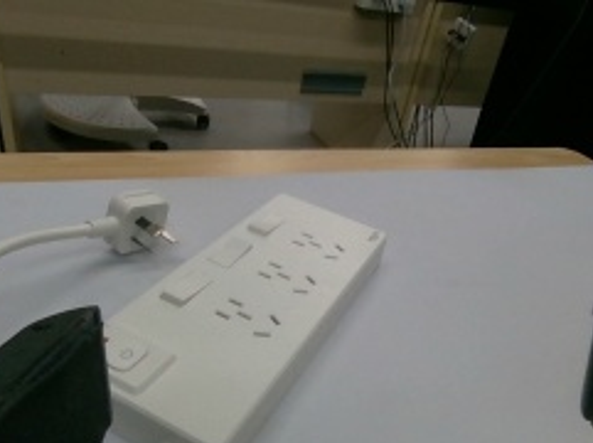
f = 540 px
### How wide does the hand have to open to take the power strip seen at (212, 340) in cm?
8.8 centimetres, roughly.

### If you measured straight from the plug seen at (139, 207) to the power strip seen at (212, 340) with a ruler, what would you get in cm?
I get 11.2 centimetres.

### depth of the plug seen at (139, 207)
Measure in cm.
I'd say 32.0 centimetres.

### From the camera, how far is the power strip seen at (212, 340) in cm?
Roughly 25.7 centimetres.

